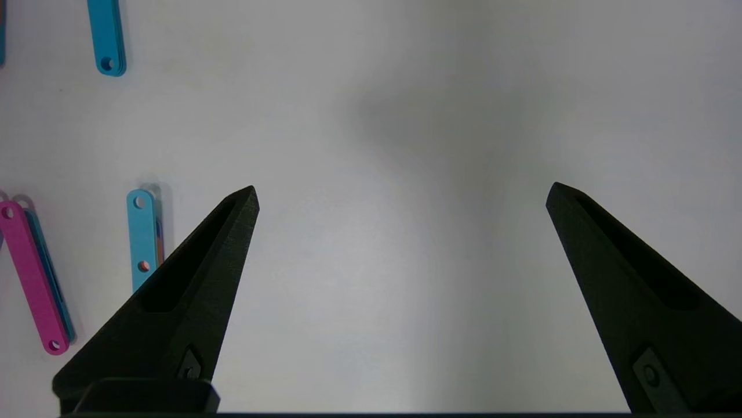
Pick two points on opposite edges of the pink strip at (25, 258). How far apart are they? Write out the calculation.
Real size ~ 13.0 cm
Endpoints: (5, 201), (59, 354)
Size in the image = sqrt((59 - 5)**2 + (354 - 201)**2) = 162 px
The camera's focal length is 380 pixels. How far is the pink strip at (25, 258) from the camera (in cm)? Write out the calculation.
Depth = focal length * real size / size in the image = 380 * 13.0 / 162 = 30.5 cm
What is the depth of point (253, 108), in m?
0.278
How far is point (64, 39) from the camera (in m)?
0.279
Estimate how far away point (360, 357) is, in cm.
29.8
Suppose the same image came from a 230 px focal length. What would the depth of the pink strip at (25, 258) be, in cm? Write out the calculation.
Depth = focal length * real size / size in the image = 230 * 13.0 / 162 = 18.5 cm
